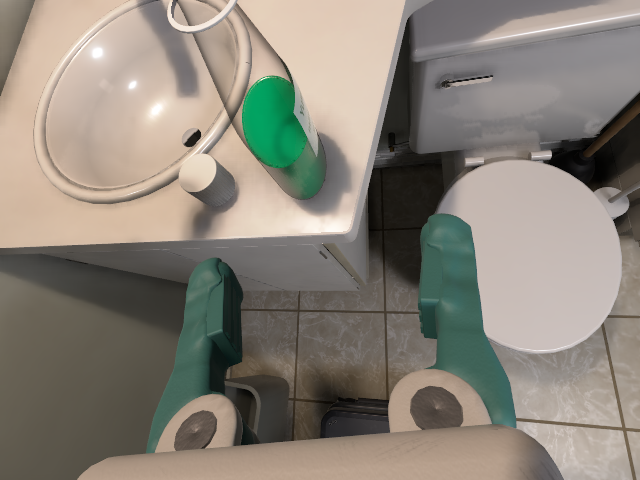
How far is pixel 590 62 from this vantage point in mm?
519

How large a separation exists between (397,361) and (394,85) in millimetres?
856

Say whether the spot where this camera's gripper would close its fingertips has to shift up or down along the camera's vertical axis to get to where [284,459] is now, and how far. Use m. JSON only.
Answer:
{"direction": "down", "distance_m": 0.024}

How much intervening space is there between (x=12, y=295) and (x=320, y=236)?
57.8 centimetres

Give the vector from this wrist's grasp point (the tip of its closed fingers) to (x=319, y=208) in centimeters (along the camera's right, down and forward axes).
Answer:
(-0.3, -4.1, 20.2)

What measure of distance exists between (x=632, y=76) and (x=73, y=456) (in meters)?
1.28

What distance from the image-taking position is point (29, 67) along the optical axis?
523mm

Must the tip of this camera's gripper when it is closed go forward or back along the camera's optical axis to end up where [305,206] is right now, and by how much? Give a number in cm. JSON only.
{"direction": "forward", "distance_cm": 20.6}

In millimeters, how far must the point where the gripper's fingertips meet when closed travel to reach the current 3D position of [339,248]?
433

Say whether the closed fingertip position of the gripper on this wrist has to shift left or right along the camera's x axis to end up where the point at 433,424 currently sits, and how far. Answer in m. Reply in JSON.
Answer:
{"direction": "right", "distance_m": 0.018}

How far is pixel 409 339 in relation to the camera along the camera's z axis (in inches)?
41.19

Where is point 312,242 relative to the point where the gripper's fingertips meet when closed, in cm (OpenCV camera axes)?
(-1.0, -0.5, 22.2)

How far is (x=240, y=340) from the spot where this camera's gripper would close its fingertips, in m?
0.04

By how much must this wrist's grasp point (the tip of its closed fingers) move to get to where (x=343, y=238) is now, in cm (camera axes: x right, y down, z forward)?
(2.3, -0.9, 20.3)

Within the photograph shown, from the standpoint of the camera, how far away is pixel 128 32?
51.2 cm

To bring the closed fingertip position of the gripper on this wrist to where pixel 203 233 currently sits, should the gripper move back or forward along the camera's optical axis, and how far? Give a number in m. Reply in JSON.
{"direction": "forward", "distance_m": 0.228}

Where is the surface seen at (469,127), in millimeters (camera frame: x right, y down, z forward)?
(338, -254, 696)

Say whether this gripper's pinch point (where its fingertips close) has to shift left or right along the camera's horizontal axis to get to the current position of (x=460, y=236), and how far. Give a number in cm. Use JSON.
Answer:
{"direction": "right", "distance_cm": 4.2}

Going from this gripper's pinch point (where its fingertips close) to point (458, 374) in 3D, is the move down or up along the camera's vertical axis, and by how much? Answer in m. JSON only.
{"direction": "down", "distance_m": 0.021}

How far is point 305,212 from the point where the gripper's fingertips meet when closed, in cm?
20.8
